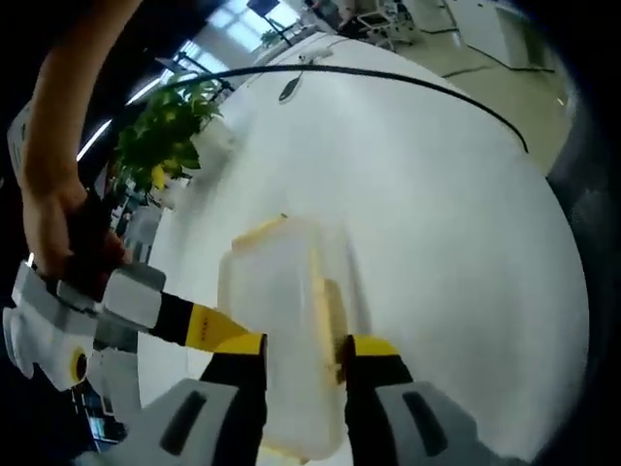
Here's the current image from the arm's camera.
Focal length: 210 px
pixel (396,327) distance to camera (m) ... 0.142
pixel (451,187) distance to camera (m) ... 0.150
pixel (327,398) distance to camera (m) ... 0.144
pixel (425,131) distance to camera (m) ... 0.183
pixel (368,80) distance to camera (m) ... 0.285
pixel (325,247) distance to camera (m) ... 0.212
